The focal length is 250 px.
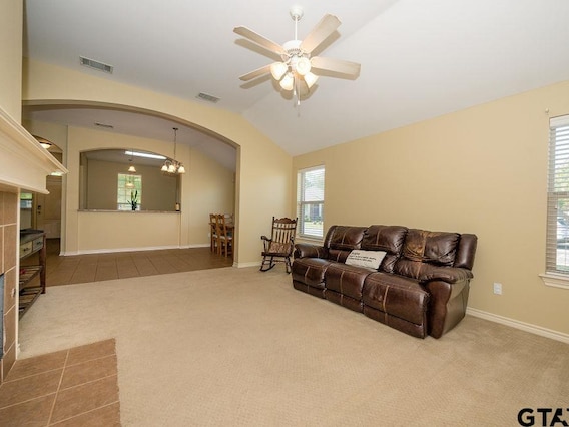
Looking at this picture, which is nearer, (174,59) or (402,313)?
(402,313)

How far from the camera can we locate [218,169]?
7995 millimetres

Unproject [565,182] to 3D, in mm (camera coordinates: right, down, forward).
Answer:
(2646, -286, 2218)

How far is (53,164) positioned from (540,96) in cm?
451

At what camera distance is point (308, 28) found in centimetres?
257

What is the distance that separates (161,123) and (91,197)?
5394 millimetres

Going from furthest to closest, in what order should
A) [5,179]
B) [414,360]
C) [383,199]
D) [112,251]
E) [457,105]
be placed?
[112,251] > [383,199] > [457,105] > [414,360] > [5,179]

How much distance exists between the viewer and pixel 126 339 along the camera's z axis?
222cm

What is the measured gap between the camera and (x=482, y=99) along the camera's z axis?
106 inches

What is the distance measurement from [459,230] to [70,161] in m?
7.62

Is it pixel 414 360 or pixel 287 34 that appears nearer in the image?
pixel 414 360

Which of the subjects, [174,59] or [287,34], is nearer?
[287,34]

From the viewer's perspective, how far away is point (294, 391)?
5.12ft

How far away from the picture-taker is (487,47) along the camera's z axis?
2.22 metres

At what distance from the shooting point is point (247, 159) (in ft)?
17.0

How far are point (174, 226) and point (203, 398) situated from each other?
6.41 meters

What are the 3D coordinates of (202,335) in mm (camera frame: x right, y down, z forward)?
(-723, 1093, 2286)

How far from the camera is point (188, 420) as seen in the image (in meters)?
1.35

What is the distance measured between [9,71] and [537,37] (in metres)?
3.96

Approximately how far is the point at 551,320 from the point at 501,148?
1.74m

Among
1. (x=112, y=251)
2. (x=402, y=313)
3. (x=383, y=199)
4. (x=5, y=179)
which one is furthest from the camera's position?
(x=112, y=251)

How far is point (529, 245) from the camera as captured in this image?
2.38 m

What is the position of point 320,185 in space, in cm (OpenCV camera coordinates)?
(76, -57, 516)
